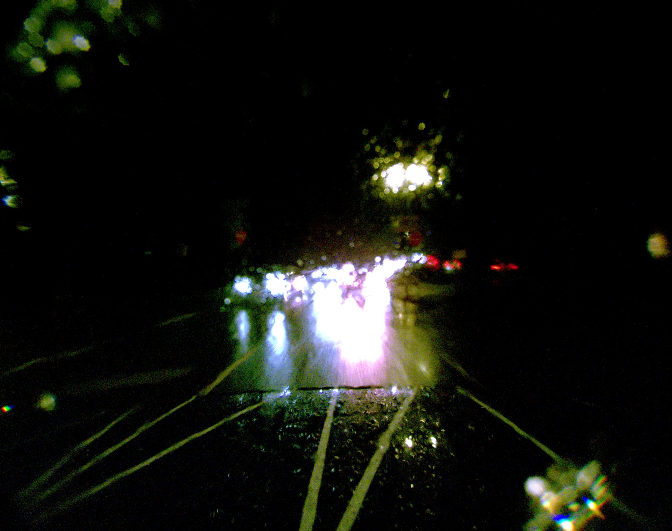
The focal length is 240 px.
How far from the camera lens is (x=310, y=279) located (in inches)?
974

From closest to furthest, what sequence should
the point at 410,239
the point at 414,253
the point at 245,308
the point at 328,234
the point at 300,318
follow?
the point at 300,318, the point at 245,308, the point at 410,239, the point at 414,253, the point at 328,234

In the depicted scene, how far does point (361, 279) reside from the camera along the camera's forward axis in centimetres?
1338

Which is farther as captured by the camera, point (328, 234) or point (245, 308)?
point (328, 234)

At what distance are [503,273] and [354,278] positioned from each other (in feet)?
44.8

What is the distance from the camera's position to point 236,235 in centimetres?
1406

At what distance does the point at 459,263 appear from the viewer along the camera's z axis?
32168mm

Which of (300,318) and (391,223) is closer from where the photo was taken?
(300,318)

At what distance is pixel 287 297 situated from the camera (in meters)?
10.00

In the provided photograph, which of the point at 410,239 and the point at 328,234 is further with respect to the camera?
the point at 328,234

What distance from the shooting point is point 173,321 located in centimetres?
732

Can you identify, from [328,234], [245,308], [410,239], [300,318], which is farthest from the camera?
[328,234]

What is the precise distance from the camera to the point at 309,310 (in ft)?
28.0

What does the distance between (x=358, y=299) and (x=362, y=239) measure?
3451 millimetres

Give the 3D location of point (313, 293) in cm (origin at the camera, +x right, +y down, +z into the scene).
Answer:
(-137, 146, 1351)

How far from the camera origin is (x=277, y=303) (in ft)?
30.5

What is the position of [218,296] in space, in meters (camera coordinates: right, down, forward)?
(-6.59, 1.59, 13.12)

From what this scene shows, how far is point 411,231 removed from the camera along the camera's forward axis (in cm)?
1307

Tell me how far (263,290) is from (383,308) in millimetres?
4648

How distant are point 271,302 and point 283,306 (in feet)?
1.83

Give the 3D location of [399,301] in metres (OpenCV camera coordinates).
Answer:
(2.65, 1.41, 10.07)

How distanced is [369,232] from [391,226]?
4.22 ft

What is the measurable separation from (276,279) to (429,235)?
27.5 ft
